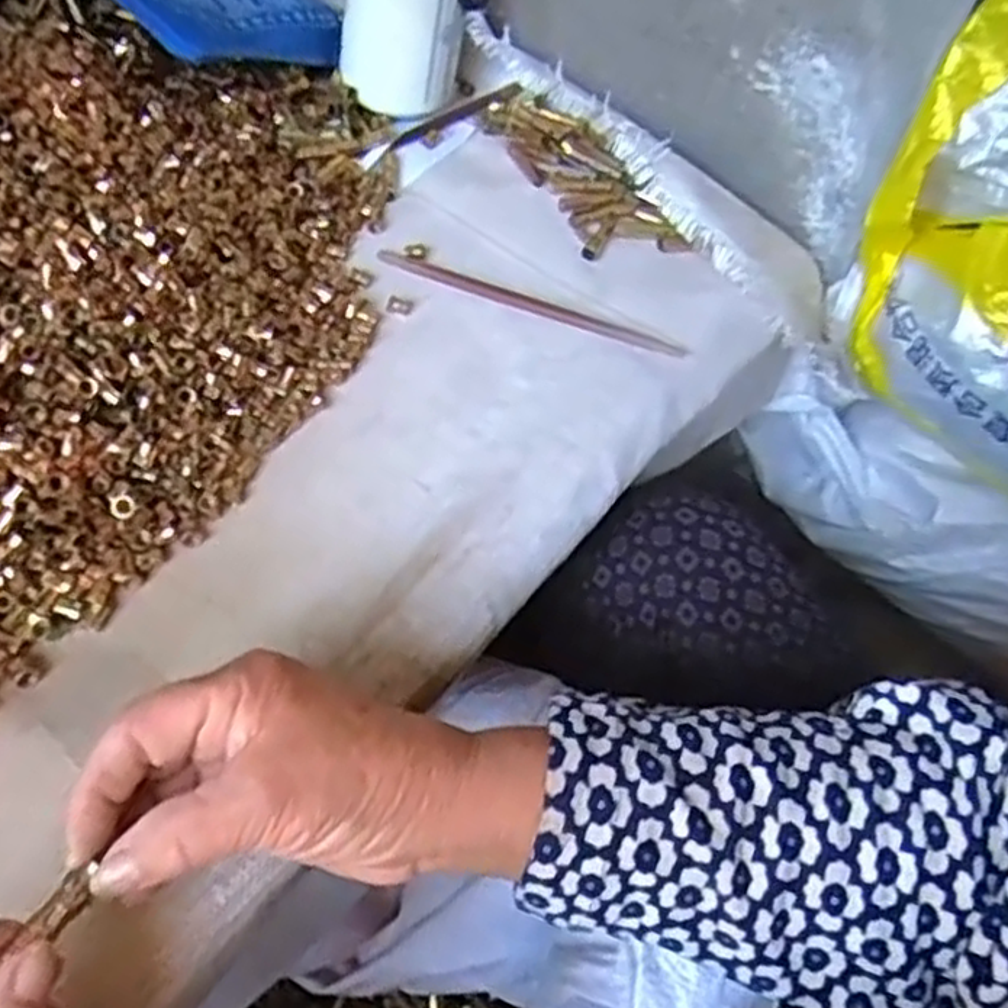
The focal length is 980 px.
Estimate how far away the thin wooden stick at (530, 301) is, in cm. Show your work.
Edge pixels: (376, 254), (683, 354)
Actual size ≈ 18.0 cm
Size in pixels = √((683 − 376)² + (354 − 254)²) = 323 px
Depth = focal length × actual size ÷ size in pixels = 980 × 18.0 ÷ 323 = 54.6 cm
